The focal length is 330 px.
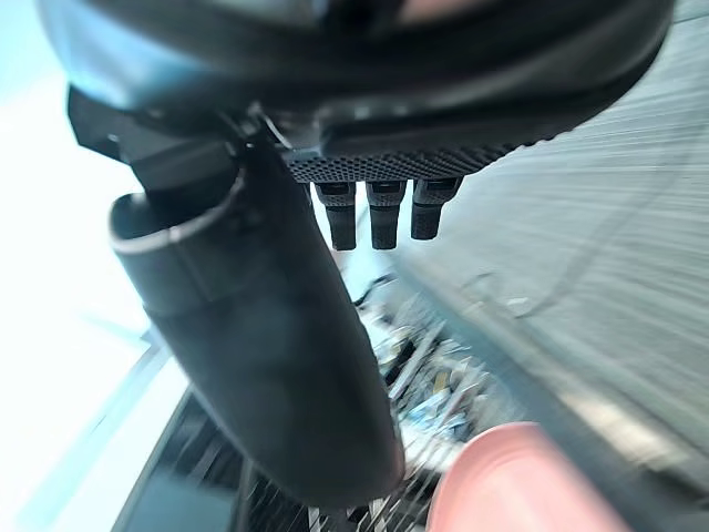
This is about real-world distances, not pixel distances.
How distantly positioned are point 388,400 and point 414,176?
0.057m

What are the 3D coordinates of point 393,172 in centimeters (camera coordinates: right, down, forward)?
(0.9, -2.5, 8.6)

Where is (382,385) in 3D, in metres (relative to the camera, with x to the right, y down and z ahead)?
(0.006, 0.027, 0.079)

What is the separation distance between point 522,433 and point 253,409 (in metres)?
0.283

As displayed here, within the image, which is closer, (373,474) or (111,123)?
(111,123)

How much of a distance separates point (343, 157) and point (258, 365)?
0.047 metres

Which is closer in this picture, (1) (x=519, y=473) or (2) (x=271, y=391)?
(2) (x=271, y=391)

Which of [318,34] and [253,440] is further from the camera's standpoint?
[253,440]

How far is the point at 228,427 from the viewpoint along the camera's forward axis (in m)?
0.065

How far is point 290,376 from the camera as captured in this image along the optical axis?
0.063 m

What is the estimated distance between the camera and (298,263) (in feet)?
0.194

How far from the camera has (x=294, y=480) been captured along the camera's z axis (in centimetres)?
7.1

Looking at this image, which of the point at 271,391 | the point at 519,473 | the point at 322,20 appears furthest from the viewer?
the point at 519,473

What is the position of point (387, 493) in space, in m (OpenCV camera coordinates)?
(0.007, 0.054, 0.081)

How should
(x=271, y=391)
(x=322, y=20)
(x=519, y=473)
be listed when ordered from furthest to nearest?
1. (x=519, y=473)
2. (x=271, y=391)
3. (x=322, y=20)

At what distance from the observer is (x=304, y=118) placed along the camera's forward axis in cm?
5.2

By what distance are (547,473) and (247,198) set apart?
0.996 ft

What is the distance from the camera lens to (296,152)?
64 millimetres

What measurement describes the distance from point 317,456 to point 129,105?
0.229ft

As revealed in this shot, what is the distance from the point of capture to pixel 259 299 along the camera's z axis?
57 mm

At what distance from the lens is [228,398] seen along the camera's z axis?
0.062 metres

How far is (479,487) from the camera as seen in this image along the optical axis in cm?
28.4

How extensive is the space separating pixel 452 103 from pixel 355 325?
0.148 feet
